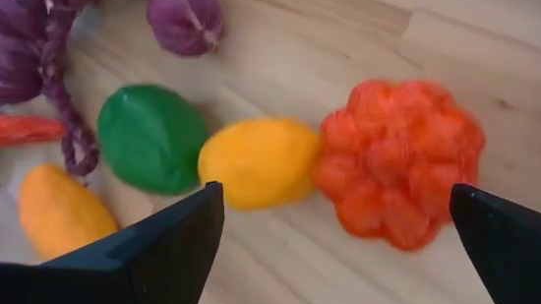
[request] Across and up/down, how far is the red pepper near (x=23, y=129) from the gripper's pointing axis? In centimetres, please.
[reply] You'd move 30.6 centimetres to the left and 4.5 centimetres down.
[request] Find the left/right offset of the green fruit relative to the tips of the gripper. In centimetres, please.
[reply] Estimate: 10.9 centimetres to the left.
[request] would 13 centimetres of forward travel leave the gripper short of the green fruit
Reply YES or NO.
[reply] NO
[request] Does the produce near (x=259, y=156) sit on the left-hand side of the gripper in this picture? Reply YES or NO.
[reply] YES
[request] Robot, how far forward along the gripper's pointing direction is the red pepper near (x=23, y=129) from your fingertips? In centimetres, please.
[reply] About 20.8 centimetres.
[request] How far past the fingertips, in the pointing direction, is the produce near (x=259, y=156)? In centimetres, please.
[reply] Around 5.6 centimetres forward.
